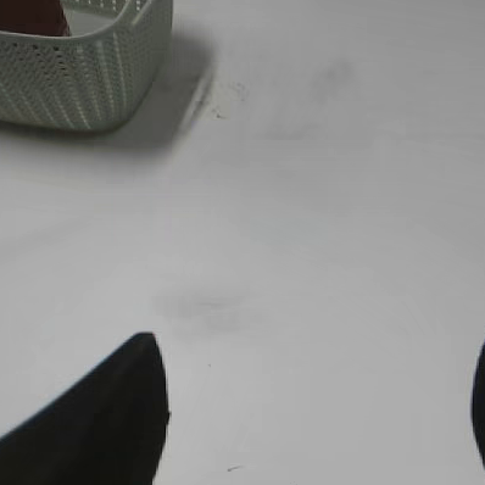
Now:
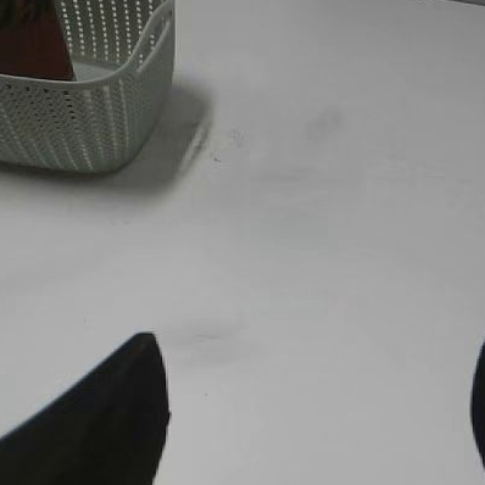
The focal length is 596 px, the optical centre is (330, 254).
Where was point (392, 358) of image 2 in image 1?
[401, 329]
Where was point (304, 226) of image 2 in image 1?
[310, 188]
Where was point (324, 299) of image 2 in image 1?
[331, 266]
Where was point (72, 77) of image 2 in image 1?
[65, 28]
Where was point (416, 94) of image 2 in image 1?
[430, 42]
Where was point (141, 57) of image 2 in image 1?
[139, 4]
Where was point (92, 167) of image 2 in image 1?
[89, 126]
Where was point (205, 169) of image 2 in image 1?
[207, 127]
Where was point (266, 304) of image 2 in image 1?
[271, 271]
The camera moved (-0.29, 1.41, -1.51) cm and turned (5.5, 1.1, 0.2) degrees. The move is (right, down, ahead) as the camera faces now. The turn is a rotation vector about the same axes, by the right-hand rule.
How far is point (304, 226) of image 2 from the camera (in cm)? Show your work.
In image 1: (310, 188)
Lens distortion: small
Corrected for the turn = (310, 188) rotated by (-5.5, -1.1, -0.2) degrees = (299, 246)
Disparity in y = 246 - 226 = 20 px
Pixels from centre = 246 - 254 = -8 px
Depth = (focal length * move down - pixels from centre * move ahead) / disparity = (596 * 1.41 - (-8) * (-1.51)) / 20 = (840.36 - 12.08) / 20 = 828.28 / 20 = 41.4 cm
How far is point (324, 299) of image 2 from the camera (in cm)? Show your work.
In image 1: (331, 266)
Lens distortion: small
Corrected for the turn = (331, 266) rotated by (-5.5, -1.1, -0.2) degrees = (320, 324)
Disparity in y = 324 - 299 = 25 px
Pixels from centre = 324 - 254 = 70 px
Depth = (focal length * move down - pixels from centre * move ahead) / disparity = (596 * 1.41 - 70 * (-1.51)) / 25 = (840.36 - (-105.7)) / 25 = 946.06 / 25 = 37.8 cm
